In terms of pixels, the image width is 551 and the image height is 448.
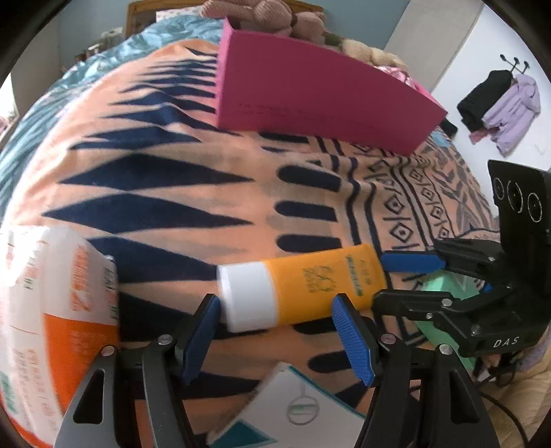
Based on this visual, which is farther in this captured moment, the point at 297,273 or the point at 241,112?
the point at 241,112

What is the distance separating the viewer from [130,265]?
11.6cm

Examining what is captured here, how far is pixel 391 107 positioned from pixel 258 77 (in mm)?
153

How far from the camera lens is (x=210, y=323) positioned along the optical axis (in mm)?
96

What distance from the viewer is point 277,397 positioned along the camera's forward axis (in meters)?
0.088

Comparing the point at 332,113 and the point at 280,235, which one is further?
the point at 332,113

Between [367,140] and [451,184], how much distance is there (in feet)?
0.757

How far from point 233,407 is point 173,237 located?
0.116 meters

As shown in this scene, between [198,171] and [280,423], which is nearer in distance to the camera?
[280,423]

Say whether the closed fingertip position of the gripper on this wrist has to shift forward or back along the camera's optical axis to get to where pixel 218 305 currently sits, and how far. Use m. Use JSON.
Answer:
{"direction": "back", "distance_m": 0.020}

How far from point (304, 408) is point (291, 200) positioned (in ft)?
0.484

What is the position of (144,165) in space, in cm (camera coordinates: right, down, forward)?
(-11.0, -6.5, 14.2)

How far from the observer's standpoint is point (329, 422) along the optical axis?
0.085m

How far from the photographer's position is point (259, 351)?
11.6 centimetres

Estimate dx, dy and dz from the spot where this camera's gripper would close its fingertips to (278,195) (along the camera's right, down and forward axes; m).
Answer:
(0.001, -0.073, 0.037)

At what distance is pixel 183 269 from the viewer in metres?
0.126

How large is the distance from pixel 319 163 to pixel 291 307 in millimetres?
135

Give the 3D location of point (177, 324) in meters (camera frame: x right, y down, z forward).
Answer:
(-0.060, 0.048, 0.111)

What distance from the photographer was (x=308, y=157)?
7.27 inches

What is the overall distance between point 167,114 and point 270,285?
208 mm

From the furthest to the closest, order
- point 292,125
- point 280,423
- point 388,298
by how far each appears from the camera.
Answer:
1. point 292,125
2. point 388,298
3. point 280,423

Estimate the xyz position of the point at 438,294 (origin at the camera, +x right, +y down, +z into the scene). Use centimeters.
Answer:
(9.6, 3.0, 9.7)

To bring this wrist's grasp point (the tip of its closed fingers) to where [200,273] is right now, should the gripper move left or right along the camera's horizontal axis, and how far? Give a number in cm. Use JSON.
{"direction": "left", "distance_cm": 4.8}

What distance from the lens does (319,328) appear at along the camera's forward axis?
0.432 ft

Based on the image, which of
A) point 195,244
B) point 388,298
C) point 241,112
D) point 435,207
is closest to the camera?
point 388,298

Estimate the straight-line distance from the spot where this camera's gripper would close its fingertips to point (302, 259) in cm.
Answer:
3.0

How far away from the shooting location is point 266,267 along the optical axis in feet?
0.392
